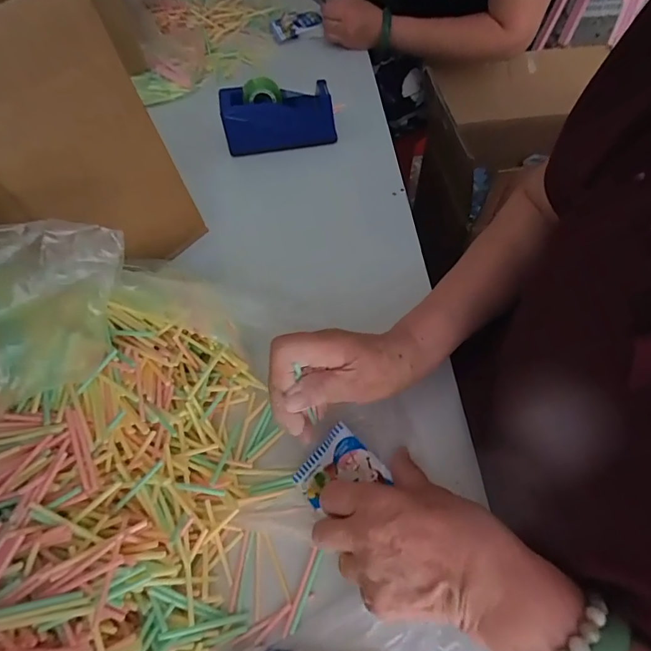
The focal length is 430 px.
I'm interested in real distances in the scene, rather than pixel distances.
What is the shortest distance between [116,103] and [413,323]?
11.93 inches

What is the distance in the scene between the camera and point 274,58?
0.747 metres

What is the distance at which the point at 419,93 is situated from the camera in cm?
81.1

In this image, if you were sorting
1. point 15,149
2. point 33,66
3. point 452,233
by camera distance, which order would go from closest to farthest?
point 33,66
point 15,149
point 452,233

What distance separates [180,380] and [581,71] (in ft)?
3.024

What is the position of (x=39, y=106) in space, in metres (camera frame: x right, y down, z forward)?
(-0.203, -0.157, 0.309)

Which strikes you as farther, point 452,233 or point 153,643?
point 452,233

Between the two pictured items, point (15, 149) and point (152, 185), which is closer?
point (15, 149)

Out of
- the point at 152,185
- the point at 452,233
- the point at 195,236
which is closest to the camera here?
the point at 152,185

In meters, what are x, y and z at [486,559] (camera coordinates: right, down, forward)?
(0.094, 0.135, 0.255)

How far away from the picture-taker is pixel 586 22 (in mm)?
1939

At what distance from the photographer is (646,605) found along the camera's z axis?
0.201 meters

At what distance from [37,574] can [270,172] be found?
1.592 ft

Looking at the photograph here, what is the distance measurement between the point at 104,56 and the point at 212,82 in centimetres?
42.5

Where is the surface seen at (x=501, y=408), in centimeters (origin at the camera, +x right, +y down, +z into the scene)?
(14.5, 6.8, 35.3)

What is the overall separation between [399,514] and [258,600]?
0.133 m

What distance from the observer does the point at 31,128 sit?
1.038 ft

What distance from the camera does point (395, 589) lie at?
0.270 m

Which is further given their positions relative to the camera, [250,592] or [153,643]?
[250,592]

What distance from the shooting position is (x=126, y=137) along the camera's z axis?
0.373 meters

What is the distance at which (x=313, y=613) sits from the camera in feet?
1.066

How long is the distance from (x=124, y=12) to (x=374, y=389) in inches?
27.40

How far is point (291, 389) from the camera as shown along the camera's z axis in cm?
32.4
